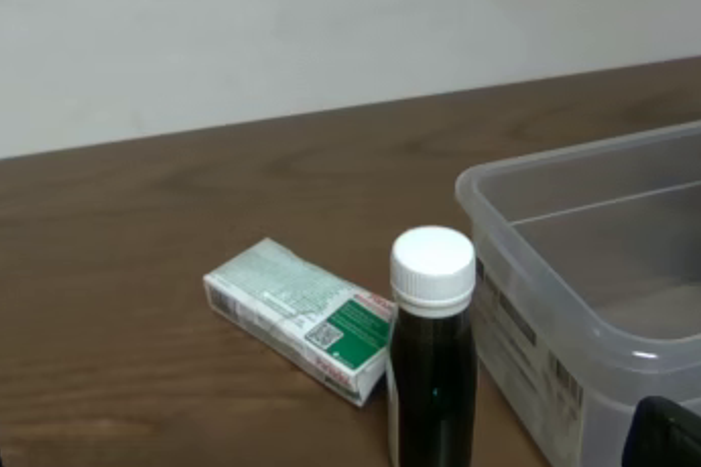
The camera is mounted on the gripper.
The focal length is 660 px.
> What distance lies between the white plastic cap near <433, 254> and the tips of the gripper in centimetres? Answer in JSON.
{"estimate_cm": 14.3}
